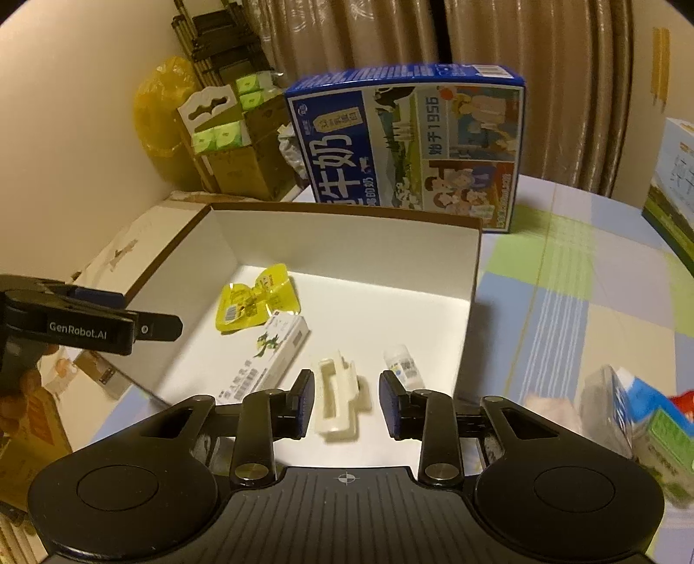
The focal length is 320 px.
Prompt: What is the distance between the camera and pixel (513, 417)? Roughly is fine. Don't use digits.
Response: Seventy-six millimetres

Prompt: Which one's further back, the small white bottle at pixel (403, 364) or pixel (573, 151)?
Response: Pixel (573, 151)

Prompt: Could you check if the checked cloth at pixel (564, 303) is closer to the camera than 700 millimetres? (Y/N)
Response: Y

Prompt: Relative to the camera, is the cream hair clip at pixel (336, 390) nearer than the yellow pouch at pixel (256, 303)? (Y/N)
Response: Y

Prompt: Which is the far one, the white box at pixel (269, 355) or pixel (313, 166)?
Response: Pixel (313, 166)

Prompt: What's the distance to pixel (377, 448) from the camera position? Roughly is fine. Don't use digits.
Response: Two hundred seventy-six millimetres

